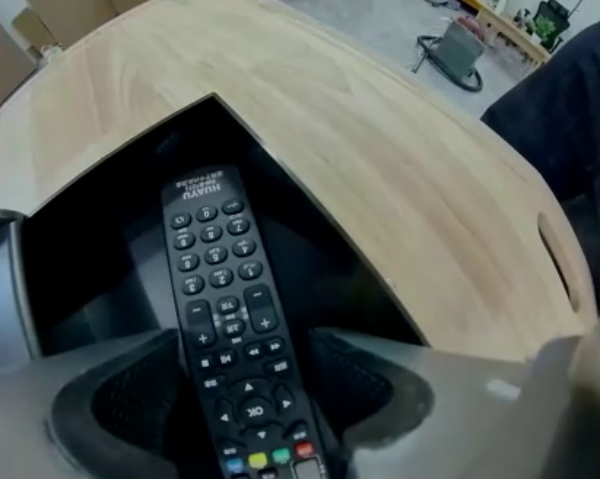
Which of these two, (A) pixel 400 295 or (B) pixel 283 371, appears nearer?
(B) pixel 283 371

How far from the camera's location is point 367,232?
0.136 meters

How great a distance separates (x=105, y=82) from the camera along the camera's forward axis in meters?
0.143

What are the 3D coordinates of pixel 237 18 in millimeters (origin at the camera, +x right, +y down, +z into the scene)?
(-59, -270, 187)

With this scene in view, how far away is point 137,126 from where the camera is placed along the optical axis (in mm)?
134

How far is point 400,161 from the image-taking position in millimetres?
154

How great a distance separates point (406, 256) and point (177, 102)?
0.206 meters

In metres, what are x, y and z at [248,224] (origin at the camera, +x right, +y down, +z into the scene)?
(-0.025, -0.008, 0.108)

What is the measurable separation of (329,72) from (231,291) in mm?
198

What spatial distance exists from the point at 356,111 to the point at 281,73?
0.244ft

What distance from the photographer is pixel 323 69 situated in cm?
17.2

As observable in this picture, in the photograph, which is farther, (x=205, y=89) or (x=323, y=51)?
(x=323, y=51)

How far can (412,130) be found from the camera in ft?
0.538

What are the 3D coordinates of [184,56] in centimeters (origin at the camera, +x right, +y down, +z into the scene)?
(-10.8, -19.1, 16.1)

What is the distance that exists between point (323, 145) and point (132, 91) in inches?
7.45

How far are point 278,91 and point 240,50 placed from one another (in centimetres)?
7.8

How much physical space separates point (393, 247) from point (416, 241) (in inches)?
0.70

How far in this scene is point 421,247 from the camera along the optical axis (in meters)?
0.139

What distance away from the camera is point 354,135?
154 mm

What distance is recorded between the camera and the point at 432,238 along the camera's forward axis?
0.466ft
